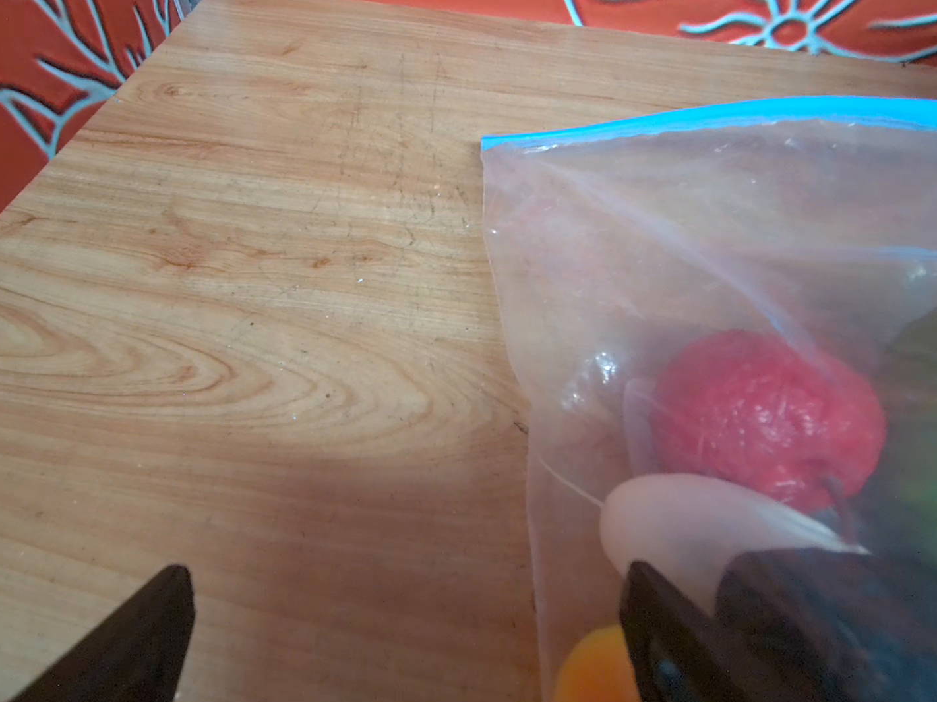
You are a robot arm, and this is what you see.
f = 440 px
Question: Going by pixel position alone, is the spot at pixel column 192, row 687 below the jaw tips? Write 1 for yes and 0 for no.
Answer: 1.

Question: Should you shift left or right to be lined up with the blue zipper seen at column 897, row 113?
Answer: Right, no doubt.

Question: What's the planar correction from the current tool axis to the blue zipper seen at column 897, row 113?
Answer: You'd move 23.3 centimetres to the right and 8.1 centimetres up.

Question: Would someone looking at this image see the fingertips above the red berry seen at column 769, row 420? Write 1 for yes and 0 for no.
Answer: 0.

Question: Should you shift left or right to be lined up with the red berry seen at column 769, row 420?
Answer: Right, no doubt.

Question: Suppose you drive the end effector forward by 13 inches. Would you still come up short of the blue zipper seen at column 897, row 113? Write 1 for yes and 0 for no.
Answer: 0

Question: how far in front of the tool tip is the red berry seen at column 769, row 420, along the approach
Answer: Something like 4.4 centimetres.

